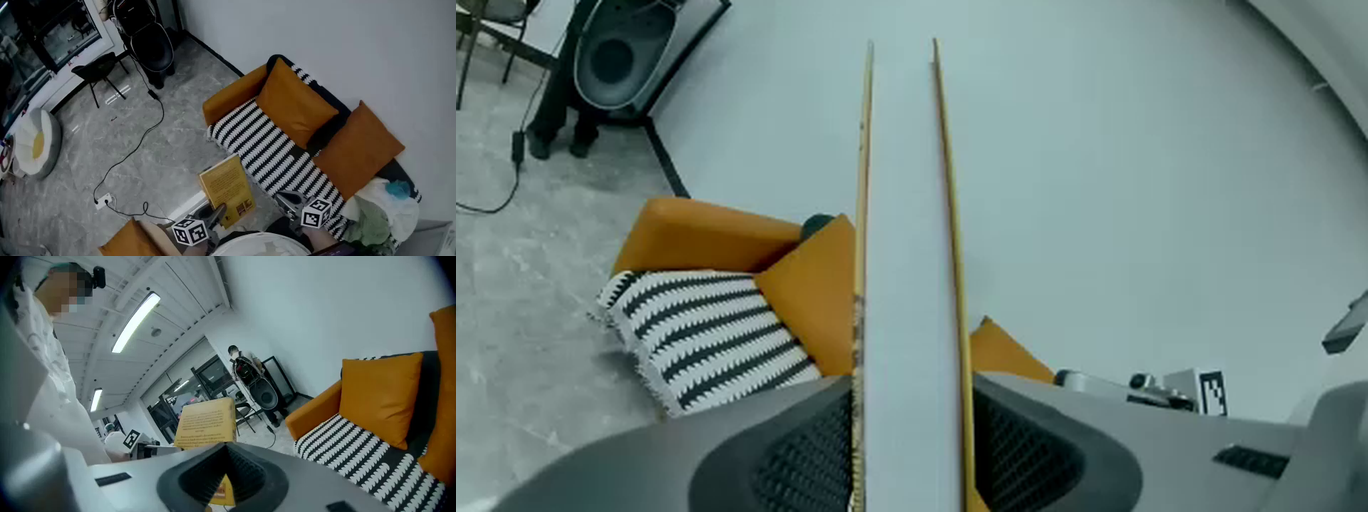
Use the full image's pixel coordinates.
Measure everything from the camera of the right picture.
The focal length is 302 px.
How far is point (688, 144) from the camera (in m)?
1.474
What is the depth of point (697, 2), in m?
1.355
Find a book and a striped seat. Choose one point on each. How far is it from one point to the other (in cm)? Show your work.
Book: at (908, 300), depth ≈ 9.8 cm
Striped seat: at (705, 329), depth ≈ 61.5 cm
Difference in the image plane ≈ 51.3 cm
Depth difference = 61.5 − 9.8 = 51.7 cm
Distance = √(difference in the image plane² + depth difference²) = √(51.3² + 51.7²) = 72.8 cm
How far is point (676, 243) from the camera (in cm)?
63.8
